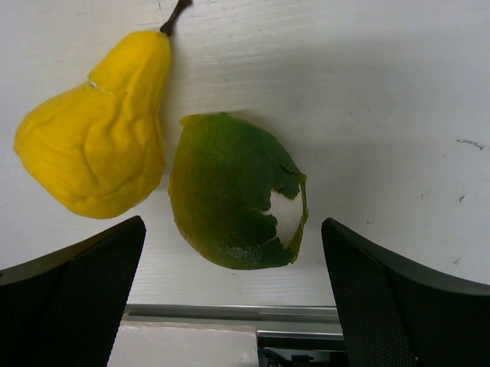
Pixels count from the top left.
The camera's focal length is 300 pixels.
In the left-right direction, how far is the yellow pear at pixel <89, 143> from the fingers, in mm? left 57
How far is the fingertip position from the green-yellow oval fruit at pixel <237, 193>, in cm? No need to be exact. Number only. 3
